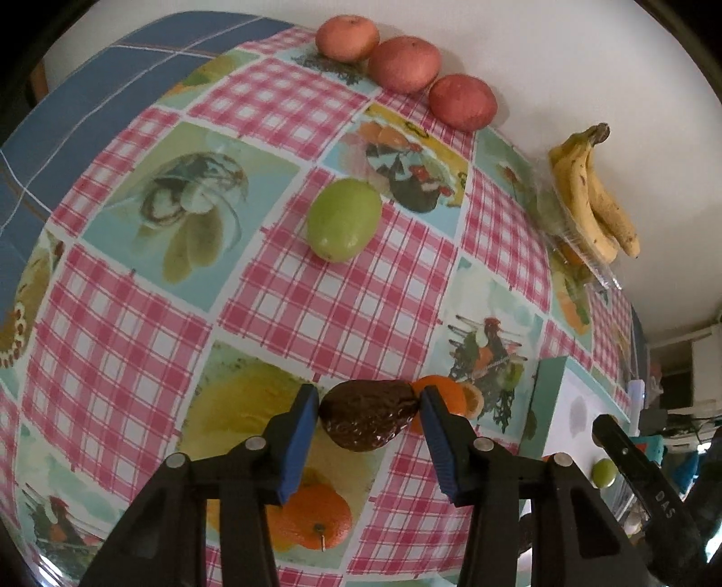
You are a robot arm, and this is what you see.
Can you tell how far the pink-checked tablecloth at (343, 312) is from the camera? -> Depth: 15.7 centimetres.
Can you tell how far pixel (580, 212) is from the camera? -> Depth: 20.1 centimetres.
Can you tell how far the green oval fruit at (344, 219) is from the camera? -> Depth: 13.3 centimetres.
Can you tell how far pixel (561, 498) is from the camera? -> Depth: 4.6 centimetres.
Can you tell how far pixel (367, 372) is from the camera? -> Depth: 15.5 centimetres.
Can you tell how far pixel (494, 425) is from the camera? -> Depth: 18.5 centimetres.
